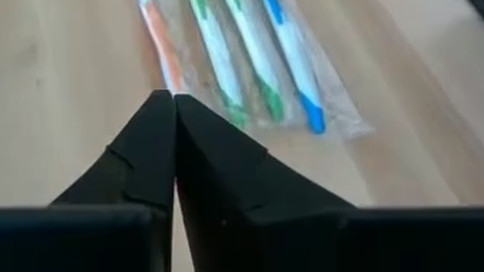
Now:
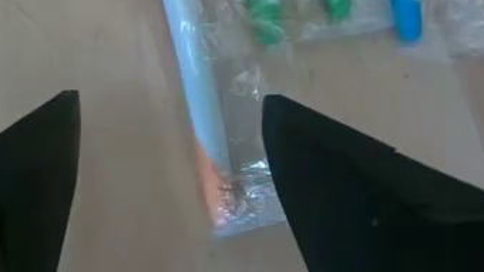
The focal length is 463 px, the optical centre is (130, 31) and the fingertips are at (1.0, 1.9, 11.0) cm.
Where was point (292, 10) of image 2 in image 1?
[250, 112]
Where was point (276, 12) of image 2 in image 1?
[242, 110]
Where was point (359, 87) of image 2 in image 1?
[292, 157]
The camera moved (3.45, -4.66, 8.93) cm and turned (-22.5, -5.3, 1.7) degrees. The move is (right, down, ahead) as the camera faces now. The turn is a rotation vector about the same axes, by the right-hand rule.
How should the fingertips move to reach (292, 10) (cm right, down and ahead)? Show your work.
Same point in image 1: (250, 112)
Lens distortion: small
With the camera's turn undone = (250, 112) rotated by (22.5, 5.3, -1.7) degrees = (299, -77)
Shift in y = -77 − 10 = -87 px
Pixels from centre = -77 − 31 = -108 px
Depth = (focal length × move down − pixels from centre × move ahead) / shift = (463 × (-4.66) − (-108) × 8.93) / (-87) = (-2157.58 − (-964.44)) / (-87) = -1193.14 / (-87) = 13.7 cm
Right of the camera = (x − centre x) × depth / focal length = (292 − 130) × 13.7 / 463 = 4.8 cm
Down from the camera = (y − centre y) × depth / focal length = (10 − 31) × 13.7 / 463 = -0.6 cm
Offset = (right, down, depth) − fingertips = (4.8, -0.6, 13.7) − (1.0, 1.9, 11.0) = (3.8, -2.5, 2.7) cm
Between the fingers? no
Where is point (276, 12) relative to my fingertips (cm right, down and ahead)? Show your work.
Same point in image 1: (242, 110)
Lens distortion: small
With the camera's turn undone = (242, 110) rotated by (22.5, 5.3, -1.7) degrees = (290, -79)
Shift in y = -79 − 12 = -91 px
Pixels from centre = -79 − 31 = -110 px
Depth = (focal length × move down − pixels from centre × move ahead) / shift = (463 × (-4.66) − (-110) × 8.93) / (-91) = (-2157.58 − (-982.3)) / (-91) = -1175.28 / (-91) = 12.9 cm
Right of the camera = (x − centre x) × depth / focal length = (276 − 130) × 12.9 / 463 = 4.1 cm
Down from the camera = (y − centre y) × depth / focal length = (12 − 31) × 12.9 / 463 = -0.5 cm
Offset = (right, down, depth) − fingertips = (4.1, -0.5, 12.9) − (1.0, 1.9, 11.0) = (3.1, -2.4, 1.9) cm
Between the fingers? no
